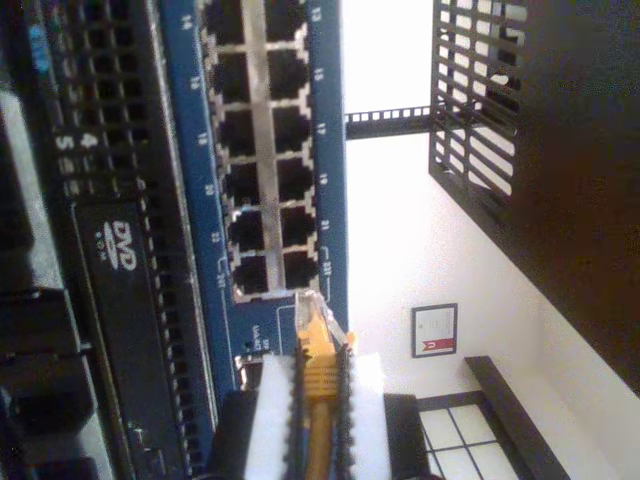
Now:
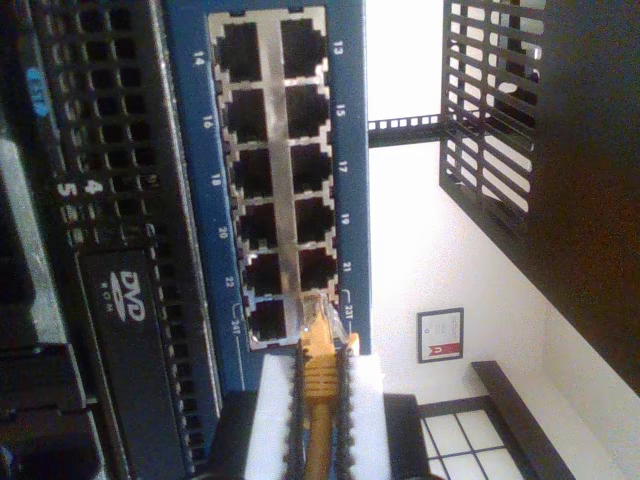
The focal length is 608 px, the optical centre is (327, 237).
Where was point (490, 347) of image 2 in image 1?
[483, 342]
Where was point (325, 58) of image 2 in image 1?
[304, 24]
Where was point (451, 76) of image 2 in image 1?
[441, 65]
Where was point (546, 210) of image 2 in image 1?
[530, 195]
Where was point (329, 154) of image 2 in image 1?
[308, 116]
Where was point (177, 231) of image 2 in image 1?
[166, 185]
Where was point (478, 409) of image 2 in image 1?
[471, 404]
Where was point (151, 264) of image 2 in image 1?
[142, 216]
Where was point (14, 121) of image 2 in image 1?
[16, 76]
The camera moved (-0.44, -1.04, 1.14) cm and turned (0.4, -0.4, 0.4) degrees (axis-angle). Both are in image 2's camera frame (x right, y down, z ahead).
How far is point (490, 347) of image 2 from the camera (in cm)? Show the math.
In image 1: (483, 342)
Lens distortion: small
With the camera's turn undone = (483, 342) rotated by (-0.4, 0.4, -0.4) degrees = (488, 345)
Disparity in x = 488 - 490 = -2 px, too small to triangulate
Depth by eye ≈ 469.4 cm
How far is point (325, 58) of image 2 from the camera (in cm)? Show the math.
In image 1: (304, 24)
Lens distortion: small
With the camera's turn undone = (304, 24) rotated by (-0.4, 0.4, -0.4) degrees = (307, 29)
Disparity in y = 29 - 58 = -29 px
Pixels from centre = 29 - 237 = -208 px
Depth = (focal length · move down - pixels from centre · move ahead) / disparity = (608 · (-1.04) - (-208) · 1.14) / (-29) = (-632.32 - (-237.12)) / (-29) = -395.2 / (-29) = 13.6 cm
